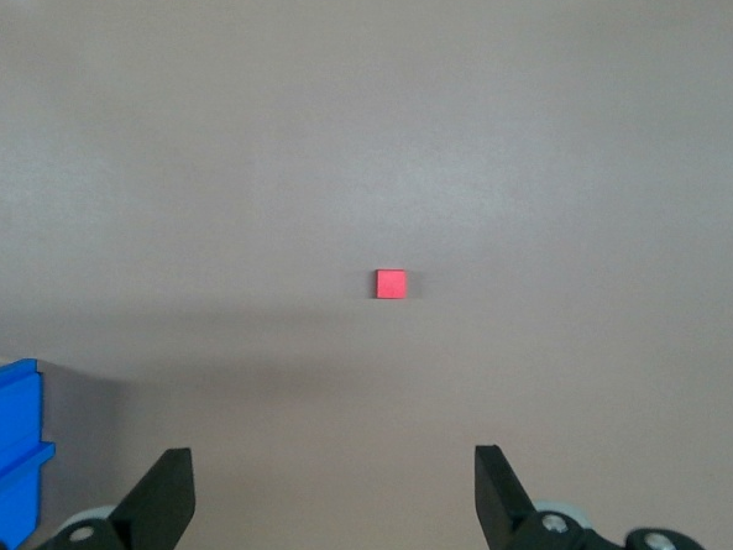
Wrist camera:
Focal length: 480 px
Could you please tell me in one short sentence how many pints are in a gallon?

There are eight pints in a gallon.

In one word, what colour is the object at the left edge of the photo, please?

Blue

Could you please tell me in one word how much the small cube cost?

Unknown

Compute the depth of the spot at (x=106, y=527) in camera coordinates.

The camera depth at the spot at (x=106, y=527) is 0.104 m.

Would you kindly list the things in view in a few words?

A small red cube, part of a blue plastic object, two black gripper fingers and a plain grey surface.

